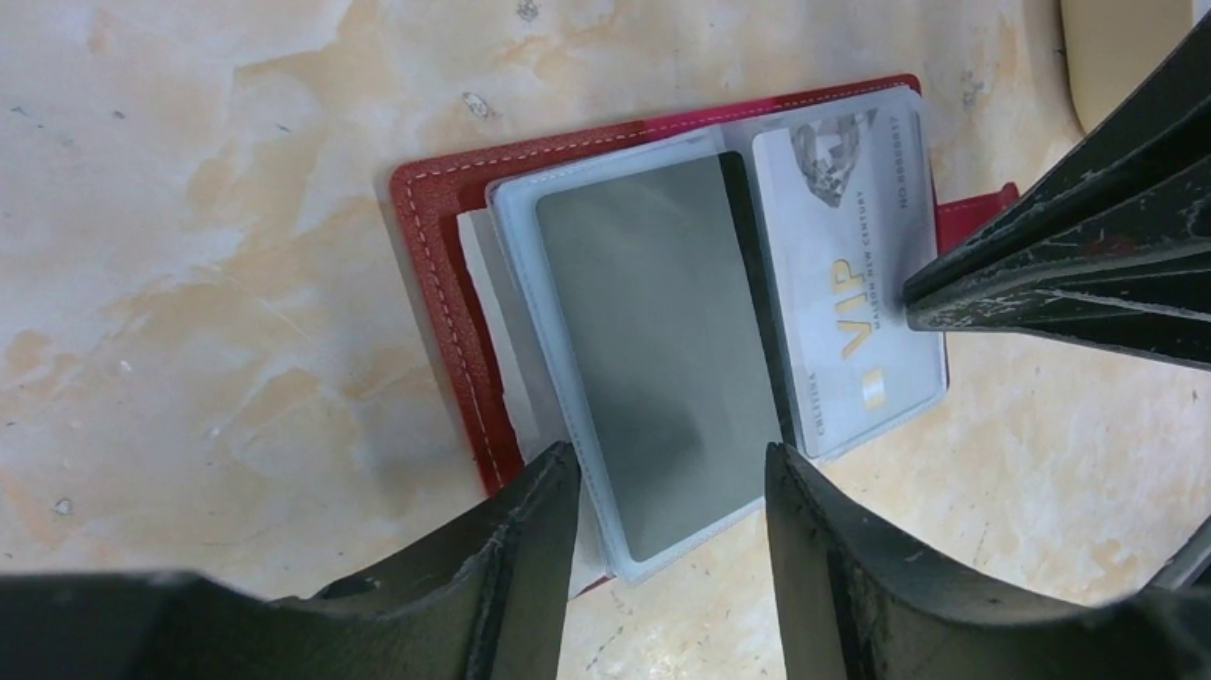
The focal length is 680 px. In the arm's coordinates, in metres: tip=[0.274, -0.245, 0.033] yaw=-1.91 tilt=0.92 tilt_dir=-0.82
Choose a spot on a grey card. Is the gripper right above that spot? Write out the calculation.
Grey card: at (643, 252)
Spot straight below the gripper: (654, 455)
Gap right in the image ≈ -0.003 m
Gap up in the image ≈ 0.045 m
Image right, in the arm's axes = (cos(yaw), sin(yaw)) = (cos(-1.91), sin(-1.91)) = (-0.333, -0.943)
Image up, in the arm's axes = (-sin(yaw), cos(yaw)) = (0.943, -0.333)
Move = gap right * image right + gap up * image up = -0.003 * (-0.333, -0.943) + 0.045 * (0.943, -0.333) = (0.043, -0.012) m
New position = tip + move = (0.274, -0.245) + (0.043, -0.012) = (0.317, -0.257) m
Distance to move = sqrt(0.043^2 + (-0.012)^2) = 0.045 m
Lined up (within 0.02 m)? 0.045 >= 0.02, so no
